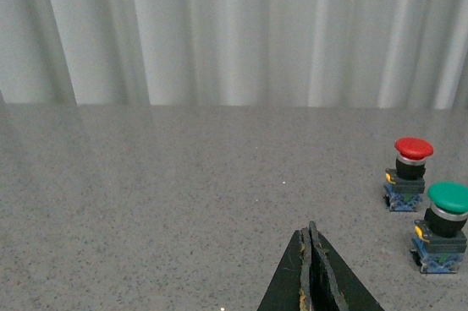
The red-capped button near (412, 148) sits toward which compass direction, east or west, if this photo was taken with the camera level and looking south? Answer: west
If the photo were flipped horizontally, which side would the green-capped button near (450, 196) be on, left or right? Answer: left
